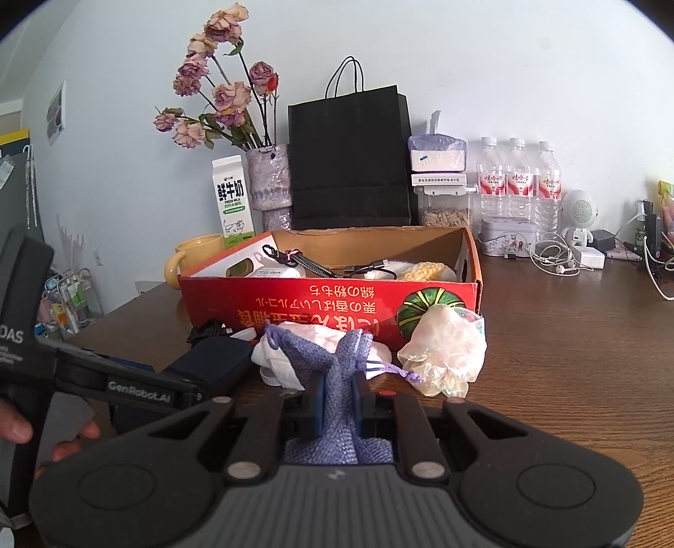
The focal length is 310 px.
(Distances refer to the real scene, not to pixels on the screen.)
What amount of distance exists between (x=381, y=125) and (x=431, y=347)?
482 millimetres

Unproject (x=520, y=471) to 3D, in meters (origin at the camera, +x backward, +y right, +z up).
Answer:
(-0.049, 0.037, -0.034)

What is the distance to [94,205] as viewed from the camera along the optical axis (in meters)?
1.168

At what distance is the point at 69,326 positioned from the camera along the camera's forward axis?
133.3cm

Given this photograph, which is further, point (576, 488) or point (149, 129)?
point (149, 129)

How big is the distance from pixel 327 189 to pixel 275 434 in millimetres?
611

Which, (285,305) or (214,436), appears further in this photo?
(285,305)

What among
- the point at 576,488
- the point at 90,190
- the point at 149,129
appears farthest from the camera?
the point at 90,190

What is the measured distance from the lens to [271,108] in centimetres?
66.8

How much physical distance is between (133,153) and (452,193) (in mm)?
1162

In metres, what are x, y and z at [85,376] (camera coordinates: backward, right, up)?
(-0.120, -0.130, -0.037)

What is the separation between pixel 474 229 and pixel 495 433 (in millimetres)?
579

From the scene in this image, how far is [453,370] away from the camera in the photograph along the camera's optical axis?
0.191 metres

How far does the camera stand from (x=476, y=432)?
6.7cm

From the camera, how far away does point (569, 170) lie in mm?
488

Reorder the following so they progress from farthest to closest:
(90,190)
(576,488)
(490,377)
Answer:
1. (90,190)
2. (490,377)
3. (576,488)

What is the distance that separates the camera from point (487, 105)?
50.5 cm

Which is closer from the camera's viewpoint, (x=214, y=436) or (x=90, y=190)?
(x=214, y=436)

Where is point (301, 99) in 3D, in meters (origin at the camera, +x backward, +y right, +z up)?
(-0.643, -0.089, 0.500)

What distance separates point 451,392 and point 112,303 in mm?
1804

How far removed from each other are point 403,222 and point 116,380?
0.546m

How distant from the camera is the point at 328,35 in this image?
0.543m

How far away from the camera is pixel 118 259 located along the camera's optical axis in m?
1.230
